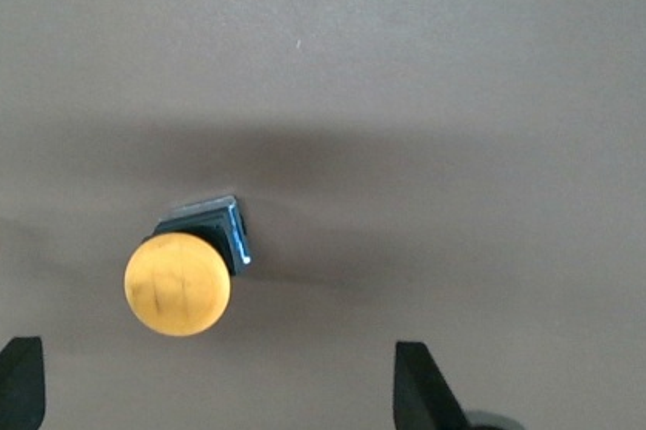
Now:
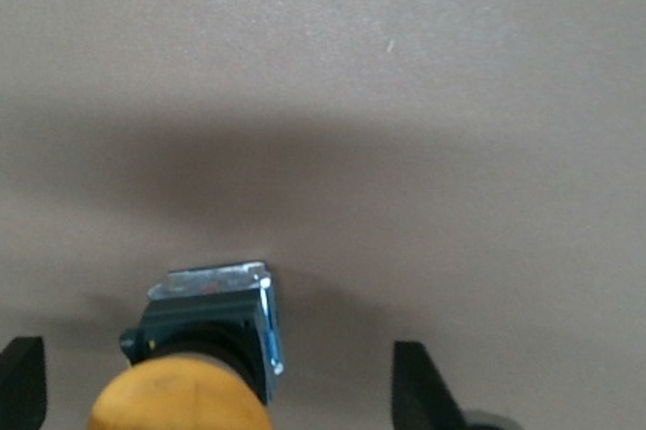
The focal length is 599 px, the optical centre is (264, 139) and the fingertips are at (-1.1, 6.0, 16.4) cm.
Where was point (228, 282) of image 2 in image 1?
[208, 207]
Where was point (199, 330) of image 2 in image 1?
[187, 229]
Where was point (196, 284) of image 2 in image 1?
[188, 211]
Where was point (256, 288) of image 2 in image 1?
[225, 207]
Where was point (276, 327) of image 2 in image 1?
[243, 234]
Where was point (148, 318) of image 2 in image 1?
[157, 229]
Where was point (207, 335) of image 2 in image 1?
[192, 231]
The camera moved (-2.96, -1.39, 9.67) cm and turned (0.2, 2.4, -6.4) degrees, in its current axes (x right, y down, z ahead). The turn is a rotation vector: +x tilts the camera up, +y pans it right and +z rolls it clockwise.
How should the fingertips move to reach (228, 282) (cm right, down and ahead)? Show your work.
Same point in image 1: (208, 207)
Lens distortion: small
Without the rotation = (208, 207) rotated by (-0.2, -2.4, 6.4) degrees = (175, 201)
Shift in y = 201 - 282 = -81 px
Pixels from centre = 201 - 139 = 62 px
Depth = (focal length * move down - pixels from centre * move ahead) / shift = (599 * (-1.39) - 62 * 9.67) / (-81) = (-832.61 - 599.54) / (-81) = -1432.15 / (-81) = 17.7 cm
Right of the camera = (x - centre x) * depth / focal length = (228 - 264) * 17.7 / 599 = -1.1 cm
Down from the camera = (y - centre y) * depth / focal length = (282 - 139) * 17.7 / 599 = 4.2 cm
From the fingertips = (right, down, depth) - fingertips = (-1.1, 4.2, 17.7) - (-1.1, 6.0, 16.4) = (0.0, -1.8, 1.3) cm
Between the fingers? no
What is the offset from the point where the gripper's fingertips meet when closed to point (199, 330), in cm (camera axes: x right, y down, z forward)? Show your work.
Same point in image 1: (187, 229)
Lens distortion: small
Without the rotation = (187, 229) rotated by (-0.2, -2.4, 6.4) degrees = (152, 221)
Shift in y = 221 - 330 = -109 px
Pixels from centre = 221 - 139 = 82 px
Depth = (focal length * move down - pixels from centre * move ahead) / shift = (599 * (-1.39) - 82 * 9.67) / (-109) = (-832.61 - 792.94) / (-109) = -1625.55 / (-109) = 14.9 cm
Right of the camera = (x - centre x) * depth / focal length = (199 - 264) * 14.9 / 599 = -1.6 cm
Down from the camera = (y - centre y) * depth / focal length = (330 - 139) * 14.9 / 599 = 4.8 cm
From the fingertips = (right, down, depth) - fingertips = (-1.6, 4.8, 14.9) - (-1.1, 6.0, 16.4) = (-0.5, -1.2, -1.5) cm
Between the fingers? maybe
